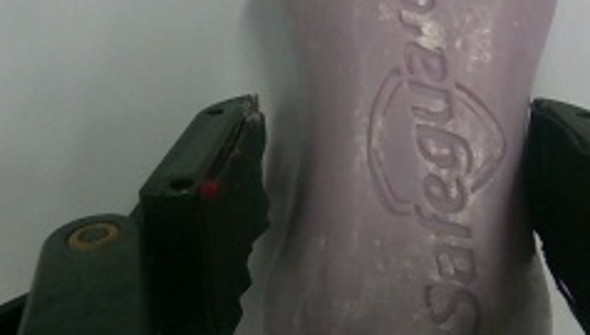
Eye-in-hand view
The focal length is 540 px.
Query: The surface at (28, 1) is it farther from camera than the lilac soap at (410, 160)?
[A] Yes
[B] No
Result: [A] Yes
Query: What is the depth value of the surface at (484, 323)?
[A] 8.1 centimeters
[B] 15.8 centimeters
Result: [A] 8.1 centimeters
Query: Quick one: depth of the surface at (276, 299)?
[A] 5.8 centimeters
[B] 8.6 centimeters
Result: [B] 8.6 centimeters
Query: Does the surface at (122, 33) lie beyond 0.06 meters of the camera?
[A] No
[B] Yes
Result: [B] Yes
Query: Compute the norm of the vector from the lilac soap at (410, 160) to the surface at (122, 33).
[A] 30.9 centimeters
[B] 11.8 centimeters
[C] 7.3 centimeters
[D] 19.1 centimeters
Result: [C] 7.3 centimeters
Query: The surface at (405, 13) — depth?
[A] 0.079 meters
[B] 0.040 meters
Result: [A] 0.079 meters
